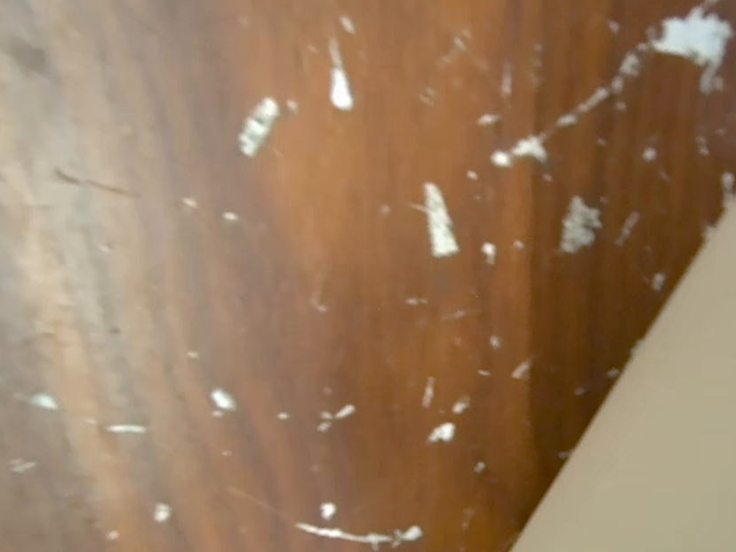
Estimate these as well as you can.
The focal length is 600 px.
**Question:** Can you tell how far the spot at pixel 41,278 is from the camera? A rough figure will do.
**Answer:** Its depth is about 115 millimeters.

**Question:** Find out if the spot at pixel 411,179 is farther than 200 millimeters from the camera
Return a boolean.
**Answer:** False

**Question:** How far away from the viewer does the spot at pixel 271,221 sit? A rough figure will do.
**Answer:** Roughly 120 millimeters from the viewpoint.

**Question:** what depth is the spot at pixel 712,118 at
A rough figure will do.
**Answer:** It's about 120 millimeters away.

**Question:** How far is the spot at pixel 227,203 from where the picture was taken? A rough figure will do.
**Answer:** Somewhere near 119 millimeters.

